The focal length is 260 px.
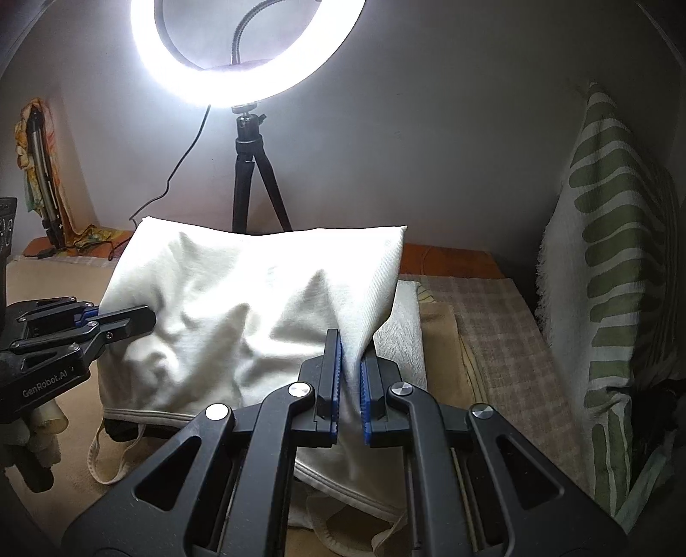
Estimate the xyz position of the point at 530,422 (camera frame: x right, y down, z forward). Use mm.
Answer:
(224, 181, 221)

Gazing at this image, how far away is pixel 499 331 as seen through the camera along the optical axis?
0.32 m

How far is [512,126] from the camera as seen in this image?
29.8 cm

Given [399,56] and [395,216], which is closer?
[399,56]

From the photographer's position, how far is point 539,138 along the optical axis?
0.30m

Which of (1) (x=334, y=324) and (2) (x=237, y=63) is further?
(2) (x=237, y=63)

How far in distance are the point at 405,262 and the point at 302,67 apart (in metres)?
0.33

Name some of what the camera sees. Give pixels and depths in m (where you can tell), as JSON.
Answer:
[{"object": "green-striped pillow", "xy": [609, 274]}, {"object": "lit ring light", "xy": [249, 52]}, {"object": "black tripod", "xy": [249, 172], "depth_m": 0.272}]

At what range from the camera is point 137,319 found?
4.97 inches

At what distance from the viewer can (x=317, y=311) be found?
130 millimetres

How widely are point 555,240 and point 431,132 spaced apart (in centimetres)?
29.3

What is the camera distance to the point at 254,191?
34.8 centimetres

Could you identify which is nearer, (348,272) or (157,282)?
(348,272)

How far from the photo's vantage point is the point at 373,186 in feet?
1.24

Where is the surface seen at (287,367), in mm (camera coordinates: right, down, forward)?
(-31, 49, 127)

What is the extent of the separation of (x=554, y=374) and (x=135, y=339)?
47.9cm

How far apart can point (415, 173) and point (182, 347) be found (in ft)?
1.20

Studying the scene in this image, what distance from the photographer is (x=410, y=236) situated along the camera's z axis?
44.6cm
